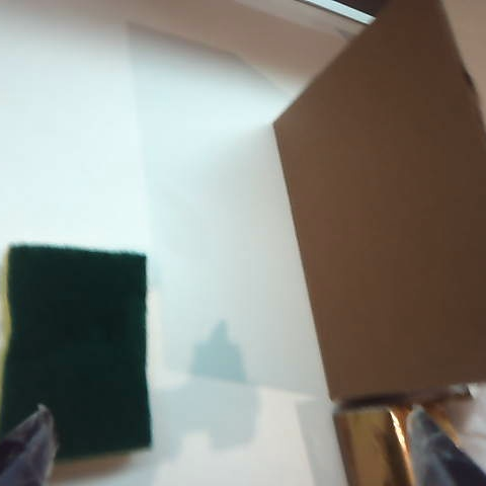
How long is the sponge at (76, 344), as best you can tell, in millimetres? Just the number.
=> 103
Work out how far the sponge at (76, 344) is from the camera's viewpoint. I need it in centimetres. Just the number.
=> 23.3
